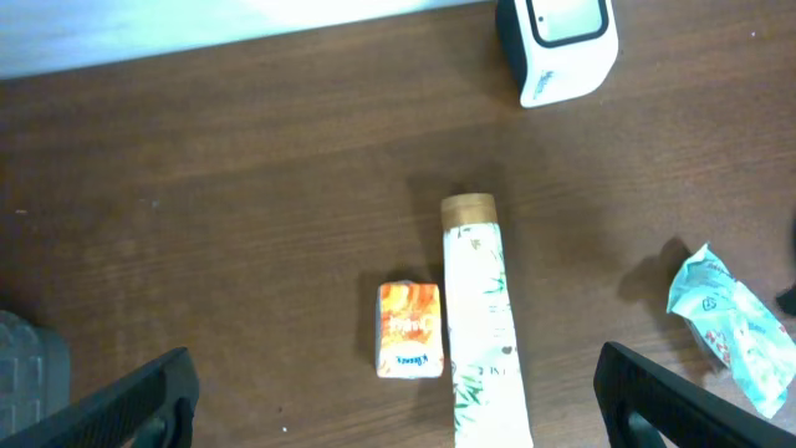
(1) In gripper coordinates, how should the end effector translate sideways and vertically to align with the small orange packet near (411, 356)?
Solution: right by 1.0 centimetres; down by 17.2 centimetres
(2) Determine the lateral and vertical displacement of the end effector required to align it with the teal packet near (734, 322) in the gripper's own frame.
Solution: right by 26.2 centimetres; down by 13.3 centimetres
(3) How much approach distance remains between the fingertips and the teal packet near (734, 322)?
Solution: 17.6 centimetres
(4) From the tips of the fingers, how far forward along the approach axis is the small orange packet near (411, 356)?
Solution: 18.1 centimetres
